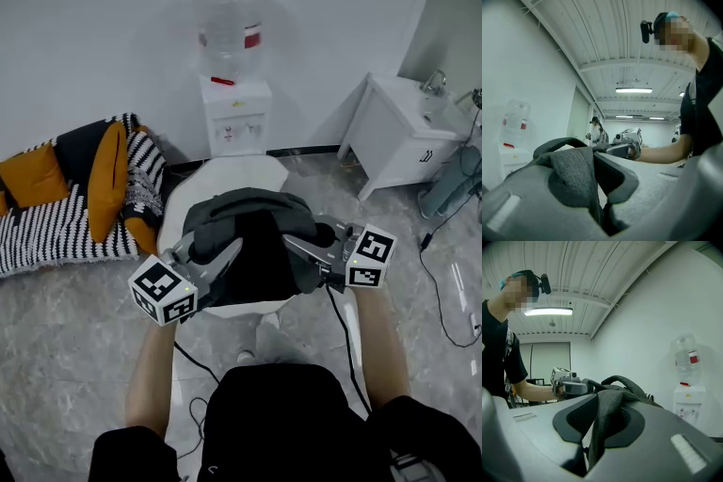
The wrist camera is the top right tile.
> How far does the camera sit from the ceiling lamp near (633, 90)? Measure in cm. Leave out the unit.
209.3
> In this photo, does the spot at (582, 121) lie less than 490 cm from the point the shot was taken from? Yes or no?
Yes.
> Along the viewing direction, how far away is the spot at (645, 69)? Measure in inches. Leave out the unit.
64.0
